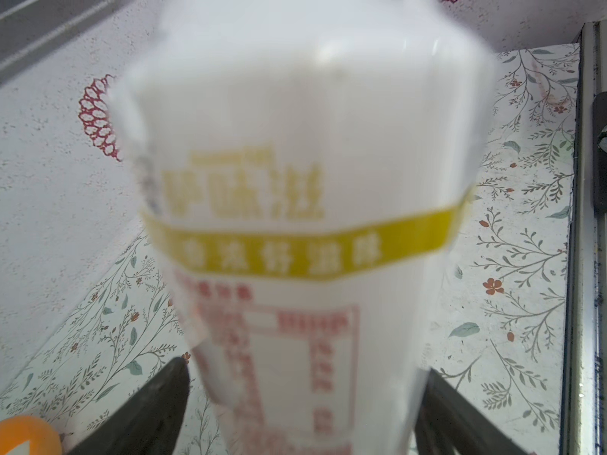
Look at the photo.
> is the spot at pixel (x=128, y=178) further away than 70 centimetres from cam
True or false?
False
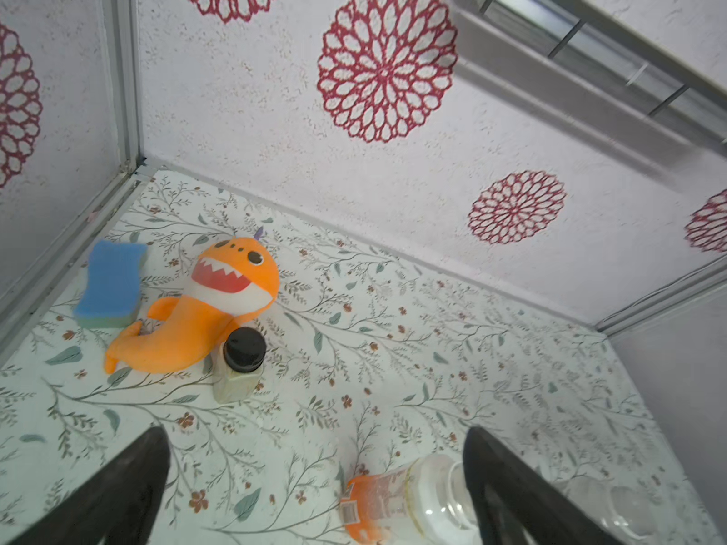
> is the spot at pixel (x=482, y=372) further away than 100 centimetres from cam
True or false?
False
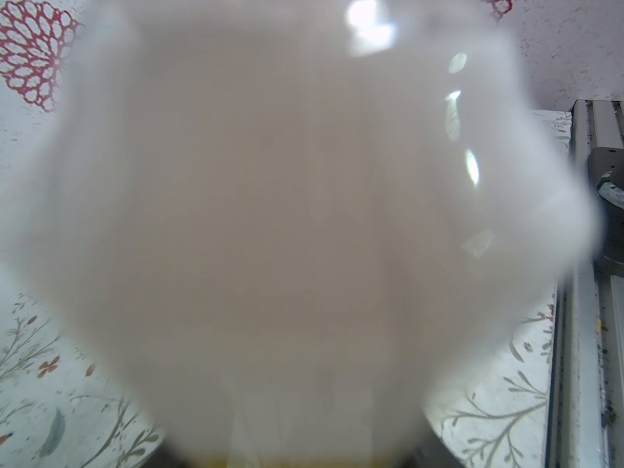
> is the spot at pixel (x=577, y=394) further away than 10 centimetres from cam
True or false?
True
